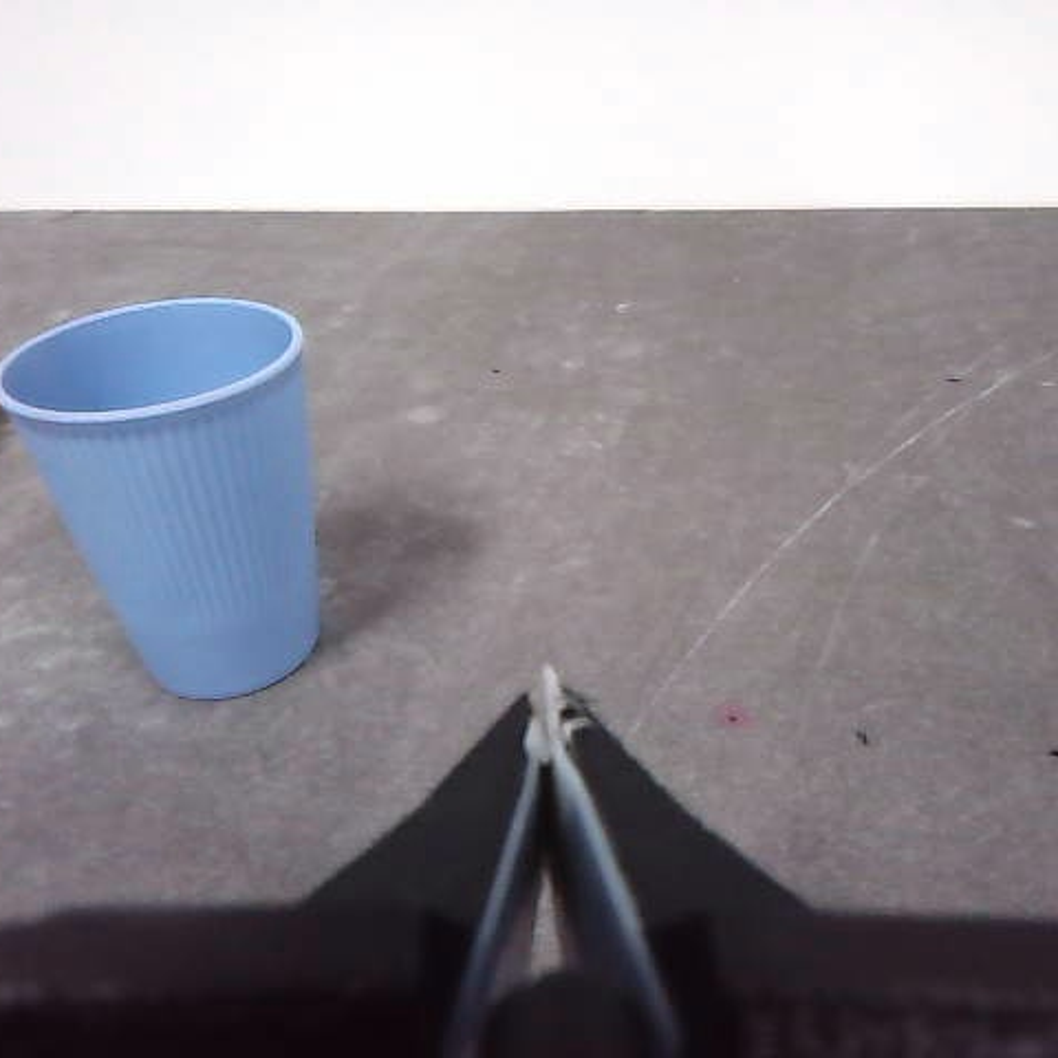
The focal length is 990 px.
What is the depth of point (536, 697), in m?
0.12
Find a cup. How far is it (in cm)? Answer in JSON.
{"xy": [175, 492], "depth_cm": 26.2}
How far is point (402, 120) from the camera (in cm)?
70.7
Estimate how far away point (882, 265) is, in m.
0.60
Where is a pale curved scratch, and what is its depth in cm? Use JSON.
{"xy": [785, 545], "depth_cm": 36.7}
